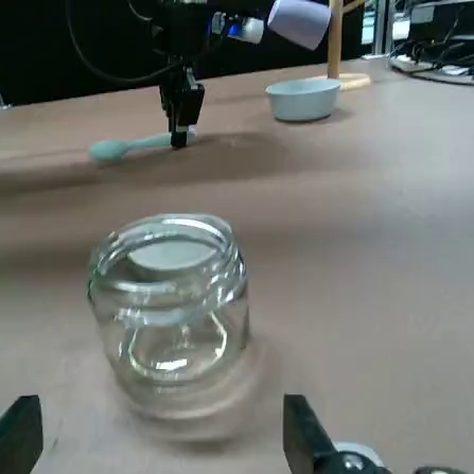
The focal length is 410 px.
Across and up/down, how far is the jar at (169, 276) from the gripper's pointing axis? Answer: Left: 0.1 centimetres and up: 3.9 centimetres.
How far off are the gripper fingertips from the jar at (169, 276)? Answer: Approximately 6.6 centimetres.
